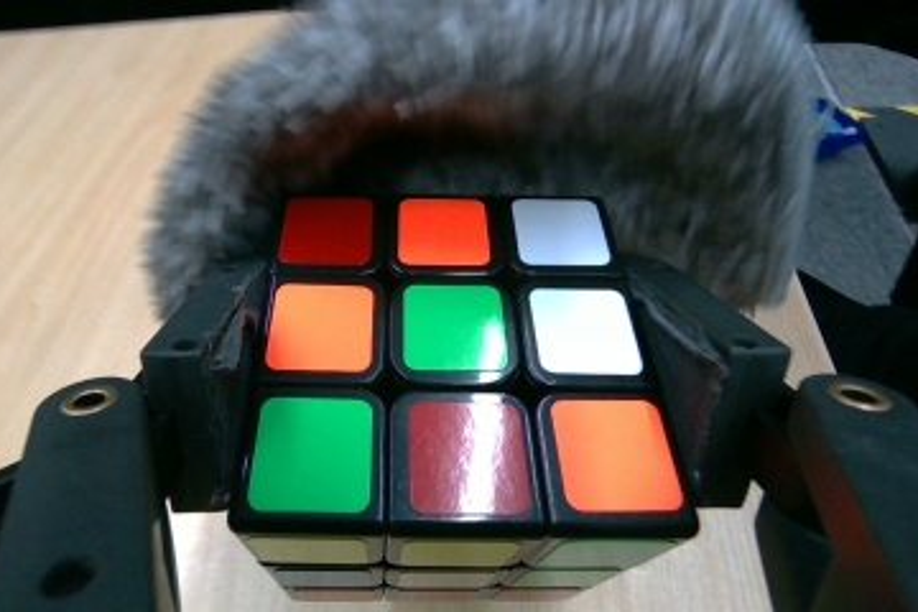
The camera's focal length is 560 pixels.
Input: Work out how far the cube is from the camera's viewpoint. Reply in plain English.
Output: In camera coordinates, the cube has a depth of 0.084 m.
Input: Judging by the image, how wide do you think the cube is? Reply in plain English.
Output: A grasp on the cube requires a jaw opening of about 0.019 m.
